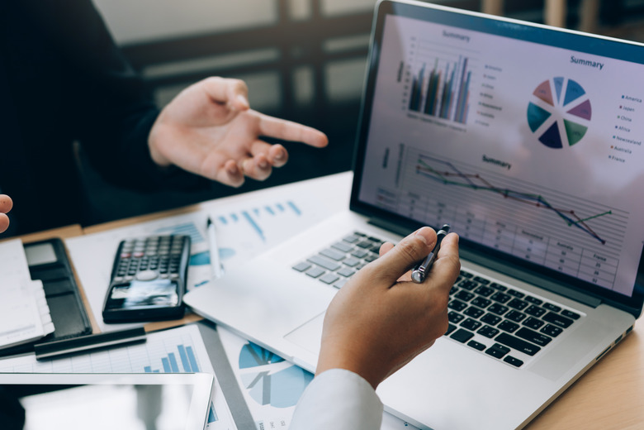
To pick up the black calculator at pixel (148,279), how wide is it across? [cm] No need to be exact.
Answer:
8 cm
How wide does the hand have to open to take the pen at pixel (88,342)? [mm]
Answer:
12 mm
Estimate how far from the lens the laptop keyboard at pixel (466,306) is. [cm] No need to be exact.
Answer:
82 cm
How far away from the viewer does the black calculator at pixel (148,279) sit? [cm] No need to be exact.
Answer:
89 cm
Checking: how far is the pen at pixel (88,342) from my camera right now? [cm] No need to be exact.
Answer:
81 cm
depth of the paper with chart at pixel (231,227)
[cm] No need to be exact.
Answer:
102 cm
